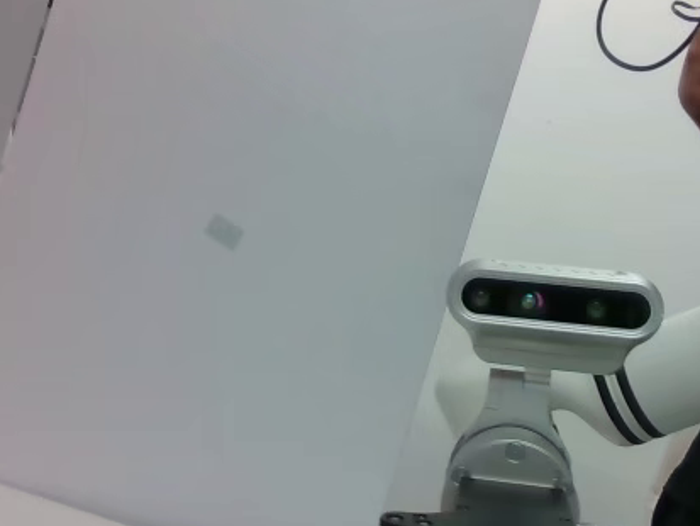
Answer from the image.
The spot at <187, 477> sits 88.5 cm from the camera.
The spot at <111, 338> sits 90.0 cm from the camera.
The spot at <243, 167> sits 89.9 cm from the camera.
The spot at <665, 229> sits 227.5 cm from the camera.
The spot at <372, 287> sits 88.2 cm from the camera.
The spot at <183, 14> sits 91.3 cm from the camera.
